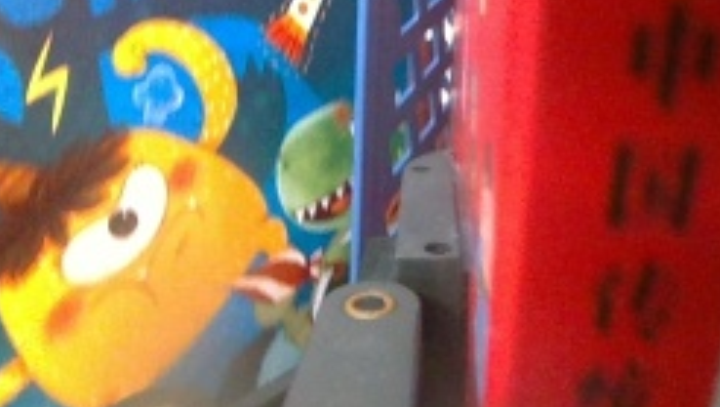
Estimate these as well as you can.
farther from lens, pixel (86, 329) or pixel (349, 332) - Pixel (86, 329)
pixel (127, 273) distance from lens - 19 centimeters
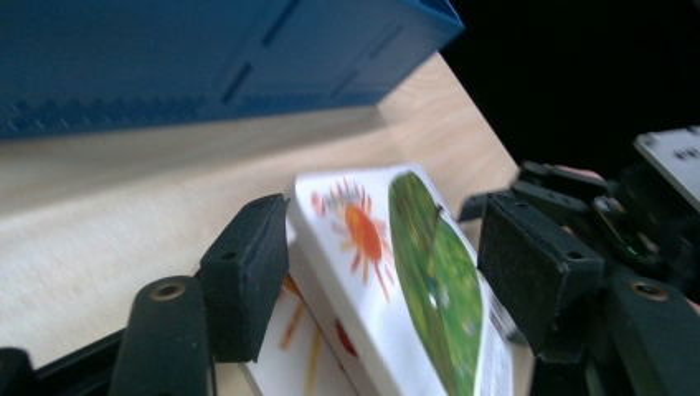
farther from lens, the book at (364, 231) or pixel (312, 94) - Pixel (312, 94)
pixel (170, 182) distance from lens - 14 centimeters
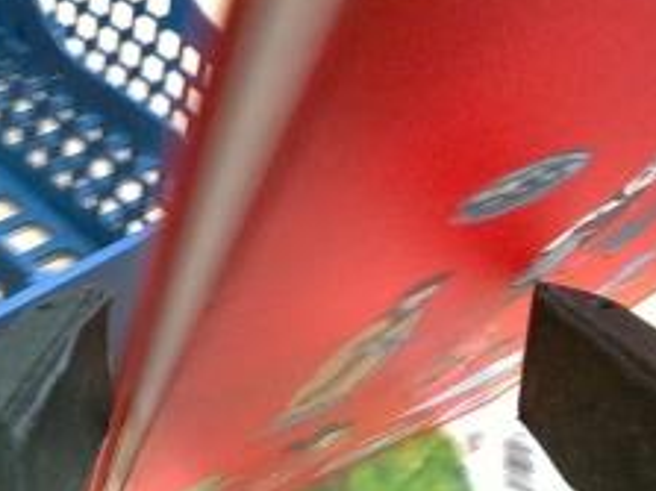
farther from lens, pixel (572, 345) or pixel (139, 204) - Pixel (139, 204)
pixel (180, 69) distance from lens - 33 centimeters
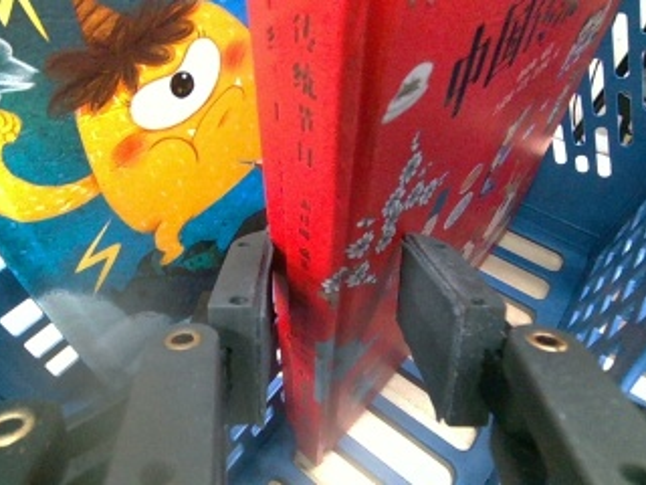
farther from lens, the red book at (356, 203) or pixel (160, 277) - Pixel (160, 277)
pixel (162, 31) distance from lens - 13 centimeters
